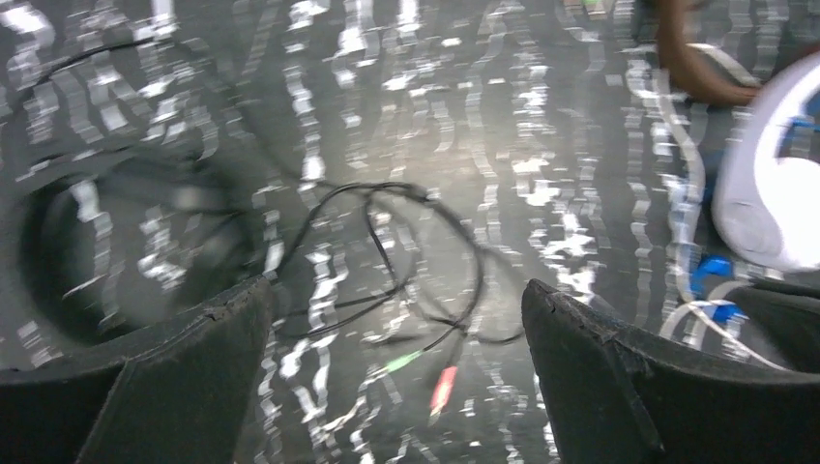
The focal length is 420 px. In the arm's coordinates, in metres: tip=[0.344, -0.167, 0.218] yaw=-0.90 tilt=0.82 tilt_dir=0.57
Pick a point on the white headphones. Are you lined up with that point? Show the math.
White headphones: at (767, 188)
Where the gripper would land if it went straight down: (373, 242)
Offset right in the image ≈ 0.295 m
Offset up in the image ≈ 0.045 m
Image right, in the arm's axes = (cos(yaw), sin(yaw)) = (cos(-0.90), sin(-0.90)) = (0.622, -0.783)
Image up, in the arm's axes = (-sin(yaw), cos(yaw)) = (0.783, 0.622)
Move = offset right × image right + offset up × image up = 0.295 × (0.622, -0.783) + 0.045 × (0.783, 0.622) = (0.219, -0.203) m
Goal = tip + move = (0.344, -0.167) + (0.219, -0.203) = (0.563, -0.370) m
Distance to move = √(0.219² + (-0.203)²) = 0.299 m
Lined up (within 0.02 m)? 0.299 ≥ 0.02, so no
